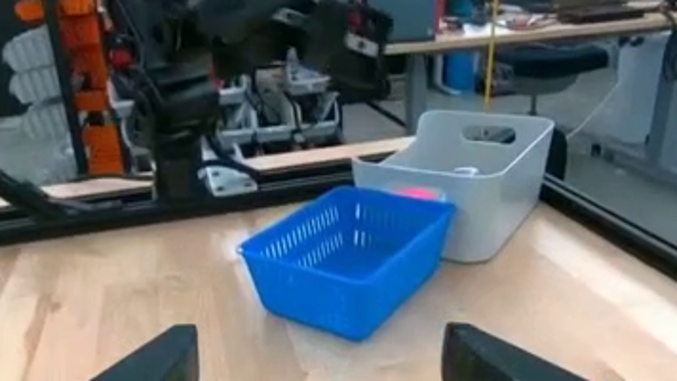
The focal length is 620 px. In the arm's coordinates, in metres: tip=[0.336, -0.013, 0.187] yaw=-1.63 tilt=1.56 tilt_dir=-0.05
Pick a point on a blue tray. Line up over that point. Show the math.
Blue tray: pixel (350, 256)
Going straight down, the gripper lands: below the picture
Error right in the picture ≈ 0.050 m
Error up in the picture ≈ 0.411 m
Picture right, in the arm's axes = (cos(yaw), sin(yaw)) = (cos(-1.63), sin(-1.63)) = (-0.059, -0.998)
Picture up, in the arm's axes = (-sin(yaw), cos(yaw)) = (0.998, -0.059)
Move = error right × picture right + error up × picture up = 0.050 × (-0.059, -0.998) + 0.411 × (0.998, -0.059) = (0.407, -0.074) m
New position = tip + move = (0.336, -0.013) + (0.407, -0.074) = (0.743, -0.087) m
Length of the move = √(0.407² + (-0.074)²) = 0.414 m
Already lined up (within 0.02 m)? 0.414 ≥ 0.02, so no
